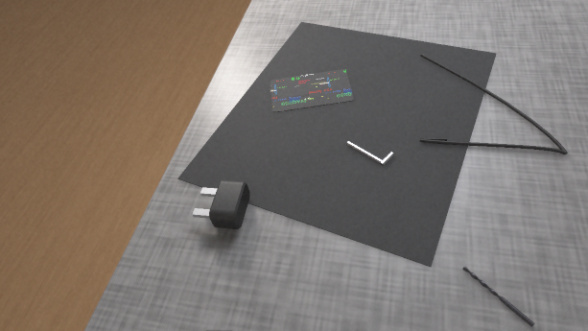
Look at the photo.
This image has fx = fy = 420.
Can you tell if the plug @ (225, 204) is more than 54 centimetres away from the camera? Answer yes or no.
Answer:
No.
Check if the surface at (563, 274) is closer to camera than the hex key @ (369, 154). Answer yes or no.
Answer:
Yes.
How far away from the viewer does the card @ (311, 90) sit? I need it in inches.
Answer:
18.1
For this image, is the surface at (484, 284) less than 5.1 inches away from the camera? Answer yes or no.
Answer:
No.
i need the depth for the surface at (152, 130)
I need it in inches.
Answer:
68.7
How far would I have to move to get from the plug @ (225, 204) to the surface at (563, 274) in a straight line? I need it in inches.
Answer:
10.1
